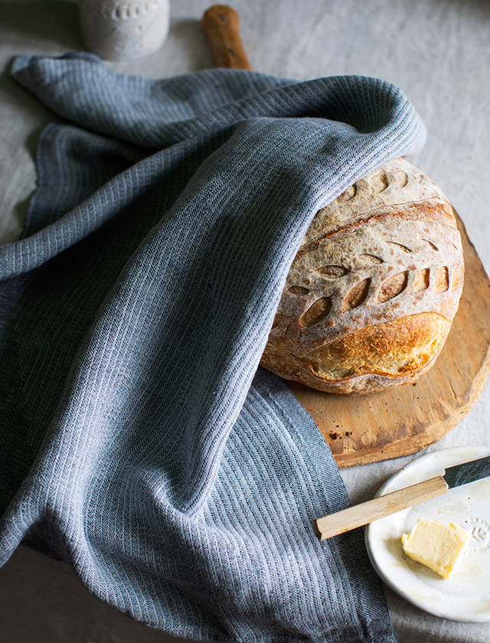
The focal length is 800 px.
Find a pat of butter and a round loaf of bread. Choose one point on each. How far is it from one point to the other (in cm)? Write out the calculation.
Pat of butter: at (436, 545), depth: about 64.7 cm
Round loaf of bread: at (371, 287), depth: about 66.7 cm
Gap across the image: about 21.5 cm
Depth gap = 66.7 - 64.7 = 2.0 cm
Straight-line distance = sqrt(gap across the image^2 + depth gap^2) = sqrt(21.5^2 + 2.0^2) = 21.6 cm
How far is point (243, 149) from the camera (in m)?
0.721
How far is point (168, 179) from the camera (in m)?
0.799
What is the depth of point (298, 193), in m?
0.661
